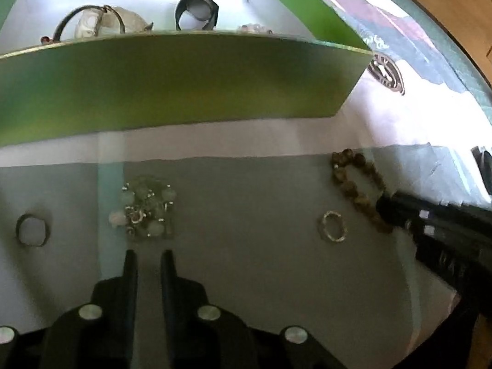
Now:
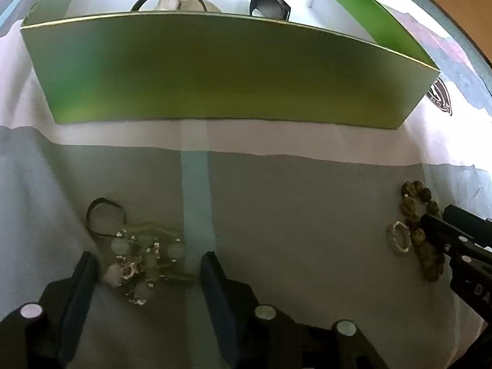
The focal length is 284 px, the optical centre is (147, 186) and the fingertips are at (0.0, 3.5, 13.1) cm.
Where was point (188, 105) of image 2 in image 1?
[106, 119]
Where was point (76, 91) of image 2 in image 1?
[4, 118]
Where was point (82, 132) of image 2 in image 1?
[12, 154]
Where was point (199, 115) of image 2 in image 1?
[117, 127]
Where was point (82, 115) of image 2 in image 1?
[12, 138]
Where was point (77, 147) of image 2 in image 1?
[7, 169]
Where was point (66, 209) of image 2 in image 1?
out of view
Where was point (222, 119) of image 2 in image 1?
[139, 128]
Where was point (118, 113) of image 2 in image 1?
[43, 134]
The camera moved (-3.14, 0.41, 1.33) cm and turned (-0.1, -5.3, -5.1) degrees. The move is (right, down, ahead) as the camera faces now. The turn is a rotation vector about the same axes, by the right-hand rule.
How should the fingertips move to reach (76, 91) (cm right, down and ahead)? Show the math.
Same point in image 1: (4, 118)
Lens distortion: too large to triangulate
Depth by eye ≈ 14.3 cm
Right of the camera ≈ -3.8 cm
Down from the camera ≈ -5.1 cm
From the fingertips = (right, down, depth) − fingertips = (-3.8, -5.1, 14.3) − (0.0, 3.5, 13.1) = (-3.8, -8.6, 1.2) cm
Between the fingers? no
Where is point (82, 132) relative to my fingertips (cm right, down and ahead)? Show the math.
Same point in image 1: (12, 154)
Lens distortion: too large to triangulate
Depth by eye ≈ 16.4 cm
Right of the camera = (x − centre x) × depth / focal length = (82 − 147) × 16.4 / 284 = -3.8 cm
Down from the camera = (y − centre y) × depth / focal length = (132 − 186) × 16.4 / 284 = -3.1 cm
From the fingertips = (right, down, depth) − fingertips = (-3.8, -3.1, 16.4) − (0.0, 3.5, 13.1) = (-3.8, -6.6, 3.3) cm
Between the fingers? no
